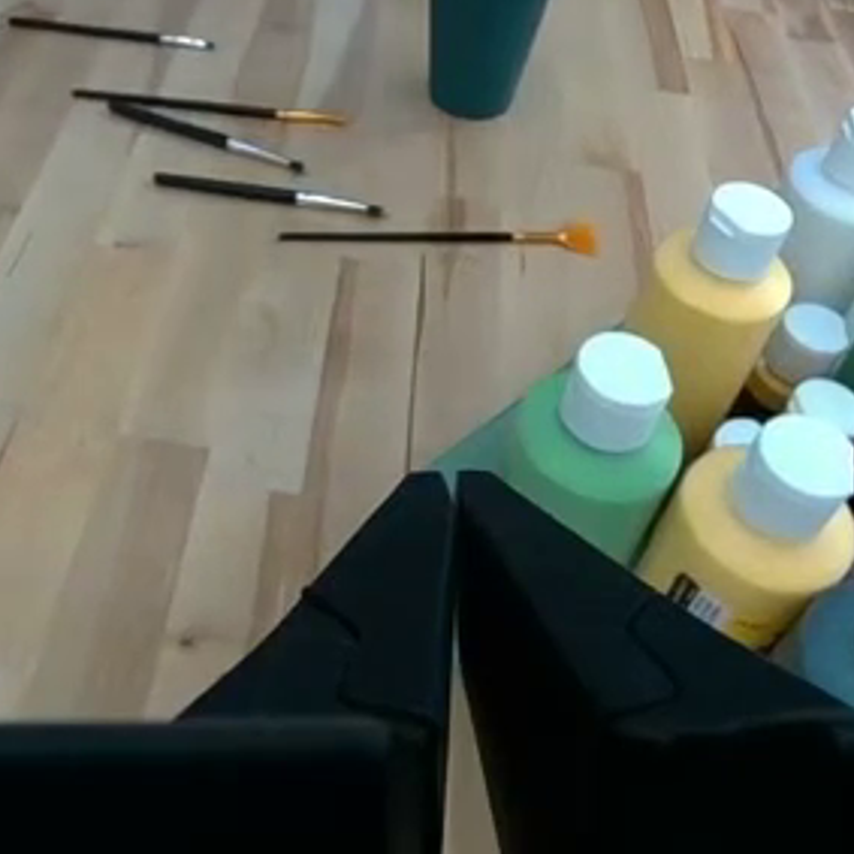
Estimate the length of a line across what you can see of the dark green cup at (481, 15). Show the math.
Real span: about 6.7 cm
Edge pixels: (430, 15), (541, 15)
Apparent span = 541 - 430 = 111 px
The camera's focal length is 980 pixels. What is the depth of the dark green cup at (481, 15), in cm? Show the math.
Depth = focal length * real span / apparent span = 980 * 6.7 / 111 = 59.2 cm
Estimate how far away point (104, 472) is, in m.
0.42
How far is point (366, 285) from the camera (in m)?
0.52
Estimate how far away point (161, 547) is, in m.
0.40
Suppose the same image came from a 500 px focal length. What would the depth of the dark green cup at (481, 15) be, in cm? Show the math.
Depth = focal length * real span / apparent span = 500 * 6.7 / 111 = 30.2 cm
